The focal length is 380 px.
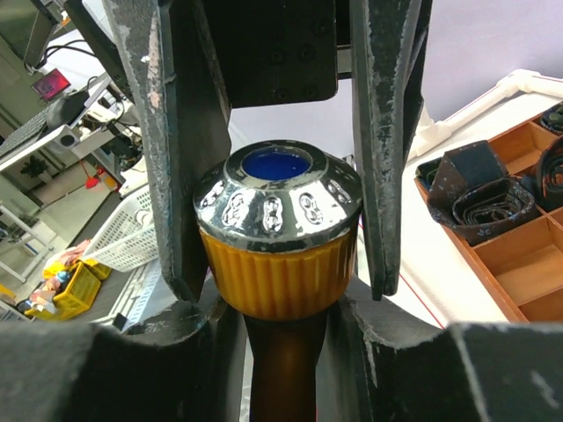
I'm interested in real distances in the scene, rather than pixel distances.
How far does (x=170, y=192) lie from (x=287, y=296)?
34 millimetres

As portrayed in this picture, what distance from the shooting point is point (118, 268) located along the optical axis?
972mm

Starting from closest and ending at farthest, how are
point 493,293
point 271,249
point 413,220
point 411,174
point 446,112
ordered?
point 271,249, point 493,293, point 413,220, point 411,174, point 446,112

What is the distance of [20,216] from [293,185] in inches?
223.10

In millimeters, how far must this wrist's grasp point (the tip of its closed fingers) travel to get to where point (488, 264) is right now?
348

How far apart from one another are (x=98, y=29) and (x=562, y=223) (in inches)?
20.33

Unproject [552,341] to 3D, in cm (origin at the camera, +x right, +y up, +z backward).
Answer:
(2.4, -1.2, -3.3)

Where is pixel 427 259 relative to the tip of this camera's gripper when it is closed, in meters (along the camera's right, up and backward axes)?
(0.188, -0.046, -0.336)

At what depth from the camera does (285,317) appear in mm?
86

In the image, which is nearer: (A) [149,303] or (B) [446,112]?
(B) [446,112]

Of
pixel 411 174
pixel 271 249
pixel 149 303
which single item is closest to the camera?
pixel 271 249

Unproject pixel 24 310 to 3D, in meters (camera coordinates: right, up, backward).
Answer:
(-2.293, -0.890, -3.400)

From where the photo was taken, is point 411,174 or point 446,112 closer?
point 411,174

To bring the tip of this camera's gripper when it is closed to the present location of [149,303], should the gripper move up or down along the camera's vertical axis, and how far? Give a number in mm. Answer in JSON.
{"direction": "down", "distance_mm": 175}

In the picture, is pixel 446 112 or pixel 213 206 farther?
pixel 446 112

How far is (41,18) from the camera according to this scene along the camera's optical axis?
0.585 m

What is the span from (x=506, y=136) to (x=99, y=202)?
4.620 meters

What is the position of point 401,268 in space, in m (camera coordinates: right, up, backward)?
(0.158, -0.076, -0.496)

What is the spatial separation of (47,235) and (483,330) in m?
5.143

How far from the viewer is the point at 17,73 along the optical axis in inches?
174.86

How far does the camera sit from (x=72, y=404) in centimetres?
3.0

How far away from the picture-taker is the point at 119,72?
42.5 centimetres

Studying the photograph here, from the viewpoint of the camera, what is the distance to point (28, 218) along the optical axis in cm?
476.1

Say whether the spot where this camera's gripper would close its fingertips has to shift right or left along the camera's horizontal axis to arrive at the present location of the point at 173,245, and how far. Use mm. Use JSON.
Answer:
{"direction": "left", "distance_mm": 25}

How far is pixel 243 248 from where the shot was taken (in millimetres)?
75

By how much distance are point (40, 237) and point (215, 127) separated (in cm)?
505.0

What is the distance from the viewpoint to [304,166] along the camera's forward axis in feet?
0.273
